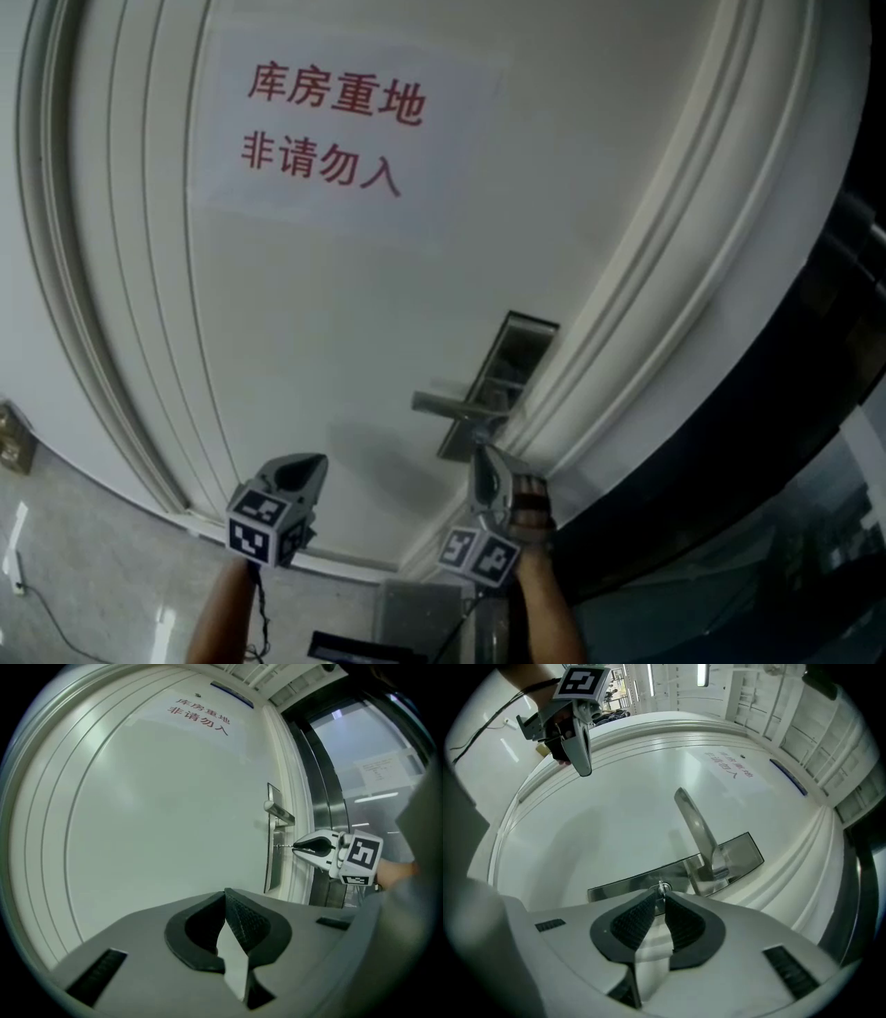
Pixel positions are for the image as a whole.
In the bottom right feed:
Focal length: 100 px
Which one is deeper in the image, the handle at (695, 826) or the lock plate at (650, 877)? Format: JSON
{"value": "lock plate"}
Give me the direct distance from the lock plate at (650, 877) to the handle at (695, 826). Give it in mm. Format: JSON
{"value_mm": 105}
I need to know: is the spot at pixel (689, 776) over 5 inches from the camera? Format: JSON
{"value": true}
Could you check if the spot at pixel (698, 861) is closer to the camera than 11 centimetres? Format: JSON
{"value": false}
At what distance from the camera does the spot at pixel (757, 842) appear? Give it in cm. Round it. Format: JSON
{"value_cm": 18}
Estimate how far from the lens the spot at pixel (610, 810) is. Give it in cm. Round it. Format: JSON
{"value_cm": 23}
